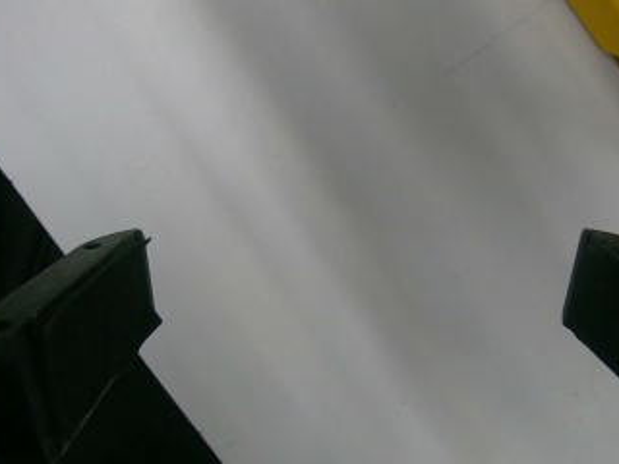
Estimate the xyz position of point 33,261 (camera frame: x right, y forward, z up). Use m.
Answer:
(-0.185, 0.287, -0.020)

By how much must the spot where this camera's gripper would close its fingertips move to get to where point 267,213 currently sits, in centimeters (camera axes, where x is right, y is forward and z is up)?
(-3.3, 10.3, 1.6)

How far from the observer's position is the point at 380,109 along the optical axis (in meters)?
0.211

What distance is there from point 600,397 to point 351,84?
20.9 cm

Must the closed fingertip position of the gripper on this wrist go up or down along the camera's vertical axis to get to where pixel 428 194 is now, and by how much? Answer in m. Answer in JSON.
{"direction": "up", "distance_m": 0.026}

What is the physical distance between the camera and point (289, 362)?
0.220m

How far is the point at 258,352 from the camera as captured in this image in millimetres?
220

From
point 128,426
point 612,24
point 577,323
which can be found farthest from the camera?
point 128,426

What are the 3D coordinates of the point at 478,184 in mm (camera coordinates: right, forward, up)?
(86, 211, 24)

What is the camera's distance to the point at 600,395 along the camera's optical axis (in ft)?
0.706

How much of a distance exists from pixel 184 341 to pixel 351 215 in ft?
0.354

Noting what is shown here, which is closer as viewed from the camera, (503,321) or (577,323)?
(577,323)

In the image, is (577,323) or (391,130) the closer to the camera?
(577,323)

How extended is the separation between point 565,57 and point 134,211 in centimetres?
23.2

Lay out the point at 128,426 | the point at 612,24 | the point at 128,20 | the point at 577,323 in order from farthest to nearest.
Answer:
the point at 128,426 > the point at 128,20 > the point at 612,24 > the point at 577,323

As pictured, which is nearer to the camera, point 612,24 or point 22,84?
point 612,24

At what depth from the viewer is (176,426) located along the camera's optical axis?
23.0 cm

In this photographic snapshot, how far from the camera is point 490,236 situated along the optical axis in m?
0.213

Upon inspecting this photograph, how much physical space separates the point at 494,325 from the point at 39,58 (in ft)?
0.882

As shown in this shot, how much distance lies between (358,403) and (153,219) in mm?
143

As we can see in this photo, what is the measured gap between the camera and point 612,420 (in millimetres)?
216

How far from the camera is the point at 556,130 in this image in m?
0.208

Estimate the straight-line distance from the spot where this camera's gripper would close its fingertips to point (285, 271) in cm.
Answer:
10.9

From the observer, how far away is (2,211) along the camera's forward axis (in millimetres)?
281

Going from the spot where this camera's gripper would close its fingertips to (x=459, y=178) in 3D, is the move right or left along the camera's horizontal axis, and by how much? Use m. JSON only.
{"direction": "right", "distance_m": 0.064}

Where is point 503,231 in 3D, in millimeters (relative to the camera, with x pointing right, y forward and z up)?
(100, 212, 1)

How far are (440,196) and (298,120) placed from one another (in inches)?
3.20
